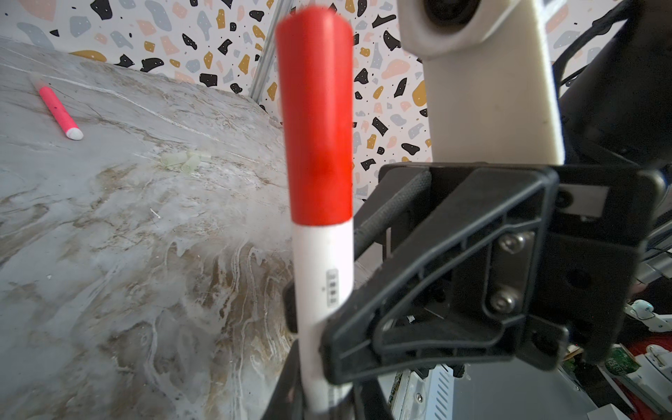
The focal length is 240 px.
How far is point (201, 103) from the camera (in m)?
0.568
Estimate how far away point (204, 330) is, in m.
0.233
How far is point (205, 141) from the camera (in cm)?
46.6
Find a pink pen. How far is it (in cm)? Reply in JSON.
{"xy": [59, 112], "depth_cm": 30.8}
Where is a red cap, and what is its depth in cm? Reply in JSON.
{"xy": [313, 35], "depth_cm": 4.3}
